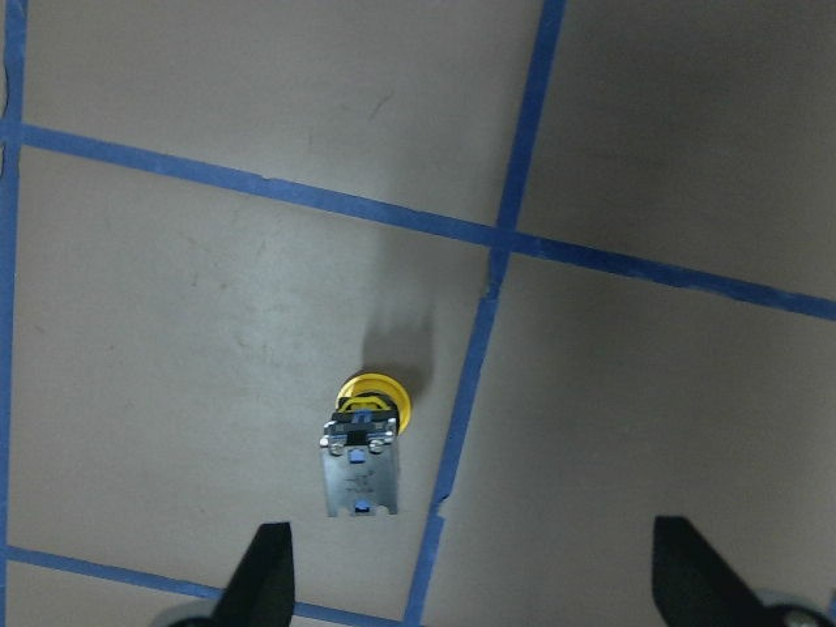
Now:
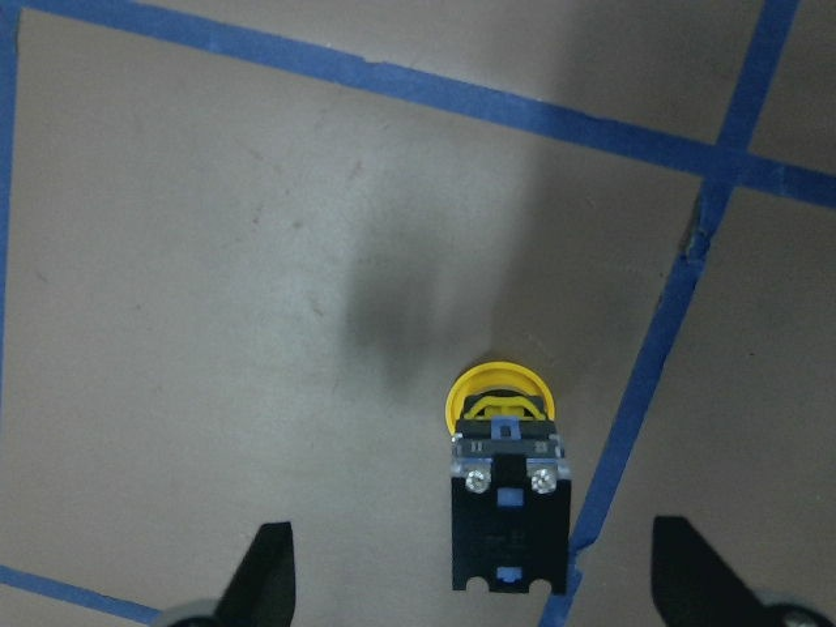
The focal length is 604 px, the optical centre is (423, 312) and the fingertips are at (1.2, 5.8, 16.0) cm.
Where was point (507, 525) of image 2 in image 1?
[357, 474]
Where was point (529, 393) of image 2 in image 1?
[387, 394]
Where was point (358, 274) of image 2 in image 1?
[268, 318]
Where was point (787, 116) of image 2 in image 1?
[538, 208]
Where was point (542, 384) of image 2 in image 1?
[401, 387]
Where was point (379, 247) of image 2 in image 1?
[282, 299]
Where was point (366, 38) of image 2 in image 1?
[261, 164]
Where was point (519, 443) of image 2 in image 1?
[366, 424]
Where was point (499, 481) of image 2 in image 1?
[350, 447]
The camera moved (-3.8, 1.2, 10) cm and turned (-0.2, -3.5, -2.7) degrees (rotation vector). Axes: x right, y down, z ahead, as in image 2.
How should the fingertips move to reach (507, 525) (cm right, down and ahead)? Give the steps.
In image 1: (357, 474)
Lens distortion: small
Corrected for the turn = (357, 474) rotated by (0.2, 3.5, 2.7) degrees = (387, 469)
Shift in x = 387 - 507 = -120 px
Pixels from centre = 387 - 423 = -36 px
Depth = (focal length × move right - pixels from centre × move ahead) / shift = (604 × (-3.8) - (-36) × 10) / (-120) = (-2295.2 - (-360)) / (-120) = -1935.2 / (-120) = 16.1 cm
Right of the camera = (x - centre x) × depth / focal length = (507 - 423) × 16.1 / 604 = 2.2 cm
Down from the camera = (y - centre y) × depth / focal length = (525 - 312) × 16.1 / 604 = 5.7 cm
Offset = (right, down, depth) - fingertips = (2.2, 5.7, 16.1) - (1.2, 5.8, 16.0) = (1.0, -0.1, 0.1) cm
Between the fingers? yes
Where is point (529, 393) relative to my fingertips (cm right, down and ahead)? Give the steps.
In image 1: (387, 394)
Lens distortion: small
Corrected for the turn = (387, 394) rotated by (0.2, 3.5, 2.7) degrees = (420, 391)
Shift in x = 420 - 529 = -109 px
Pixels from centre = 420 - 423 = -3 px
Depth = (focal length × move right - pixels from centre × move ahead) / shift = (604 × (-3.8) - (-3) × 10) / (-109) = (-2295.2 - (-30)) / (-109) = -2265.2 / (-109) = 20.8 cm
Right of the camera = (x - centre x) × depth / focal length = (529 - 423) × 20.8 / 604 = 3.7 cm
Down from the camera = (y - centre y) × depth / focal length = (393 - 312) × 20.8 / 604 = 2.8 cm
Offset = (right, down, depth) - fingertips = (3.7, 2.8, 20.8) - (1.2, 5.8, 16.0) = (2.5, -3.0, 4.8) cm
Between the fingers? no
